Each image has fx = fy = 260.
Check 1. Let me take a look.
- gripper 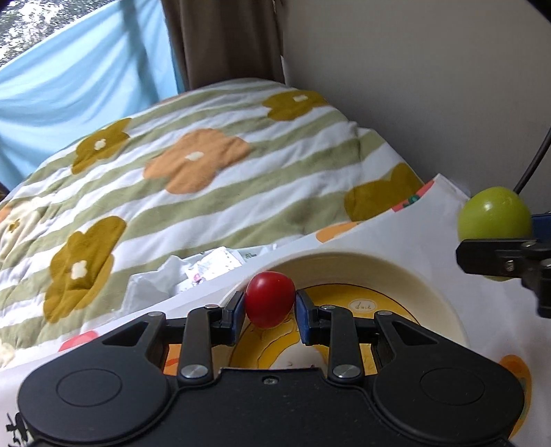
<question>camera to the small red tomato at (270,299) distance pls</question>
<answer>Its depth is about 13.1 cm.</answer>
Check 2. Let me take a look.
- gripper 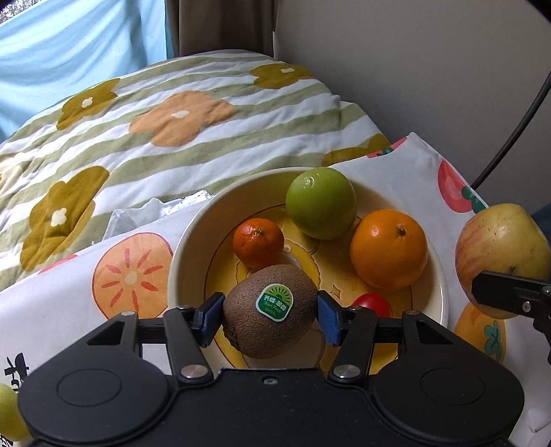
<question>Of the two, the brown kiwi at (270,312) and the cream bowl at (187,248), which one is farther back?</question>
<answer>The cream bowl, by depth.</answer>
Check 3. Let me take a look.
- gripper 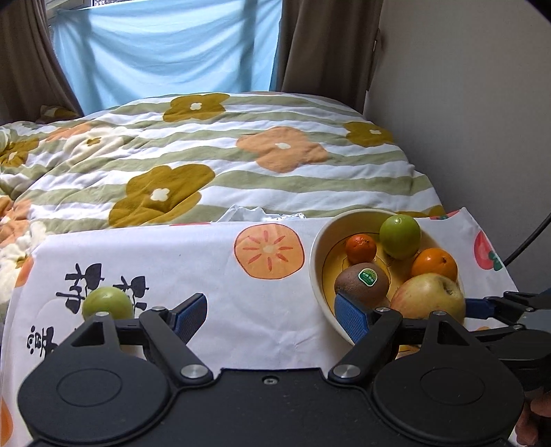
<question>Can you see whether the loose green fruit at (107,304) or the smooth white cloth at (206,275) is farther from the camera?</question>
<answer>Farther: the smooth white cloth</answer>
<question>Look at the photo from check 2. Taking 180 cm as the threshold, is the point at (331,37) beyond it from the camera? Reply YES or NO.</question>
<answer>NO</answer>
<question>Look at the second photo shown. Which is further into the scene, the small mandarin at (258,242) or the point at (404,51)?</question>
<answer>I think the point at (404,51).</answer>
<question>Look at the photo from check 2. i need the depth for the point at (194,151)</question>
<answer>Estimated at 53.8 cm.</answer>
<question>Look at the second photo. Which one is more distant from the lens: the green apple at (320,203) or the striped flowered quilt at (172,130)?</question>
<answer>I'd go with the striped flowered quilt.</answer>
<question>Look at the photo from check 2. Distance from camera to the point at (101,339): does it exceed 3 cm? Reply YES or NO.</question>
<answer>YES</answer>
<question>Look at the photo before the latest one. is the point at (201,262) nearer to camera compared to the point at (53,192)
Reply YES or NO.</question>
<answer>YES</answer>
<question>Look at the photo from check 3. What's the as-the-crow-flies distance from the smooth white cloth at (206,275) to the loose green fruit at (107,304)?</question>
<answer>approx 11.0 cm</answer>
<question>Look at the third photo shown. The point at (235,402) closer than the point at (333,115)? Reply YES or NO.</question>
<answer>YES</answer>
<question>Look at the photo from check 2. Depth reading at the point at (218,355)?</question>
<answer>Somewhere near 14.0 cm.</answer>
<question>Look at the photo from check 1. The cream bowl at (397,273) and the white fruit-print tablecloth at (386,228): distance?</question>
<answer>Approximately 7.6 cm.</answer>
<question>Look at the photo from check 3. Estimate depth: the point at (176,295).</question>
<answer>Approximately 24.4 cm.</answer>
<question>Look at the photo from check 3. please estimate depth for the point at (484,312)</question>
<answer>Somewhere near 15.9 cm.</answer>
